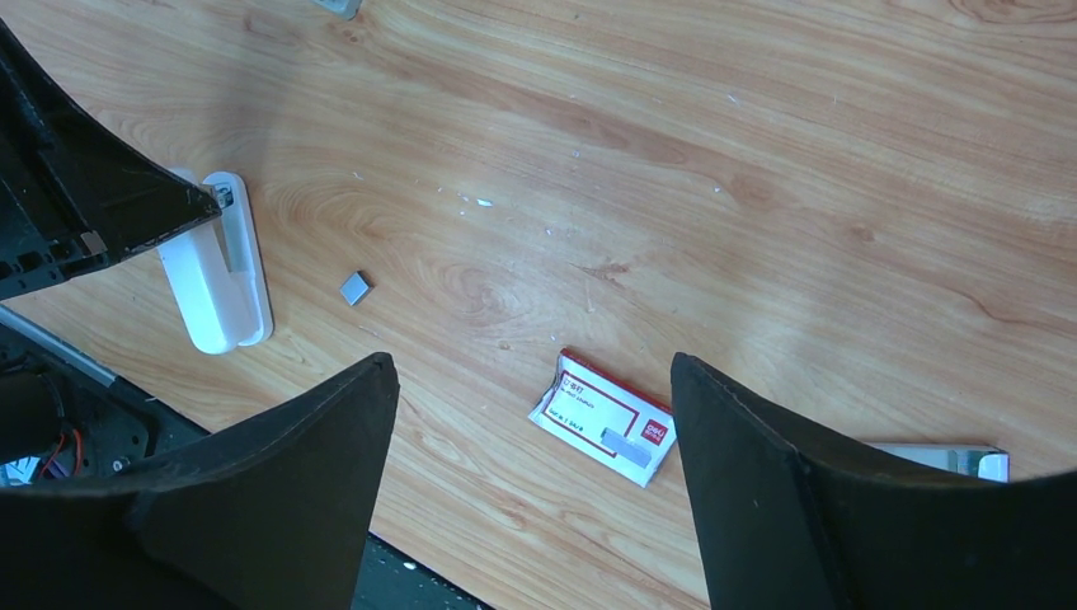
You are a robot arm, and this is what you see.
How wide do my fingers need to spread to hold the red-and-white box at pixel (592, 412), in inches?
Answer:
1.6 in, roughly.
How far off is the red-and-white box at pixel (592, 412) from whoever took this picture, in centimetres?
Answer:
It's roughly 26.7 cm from the lens.
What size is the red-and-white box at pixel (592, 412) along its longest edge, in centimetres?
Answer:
Around 6.4 cm long.
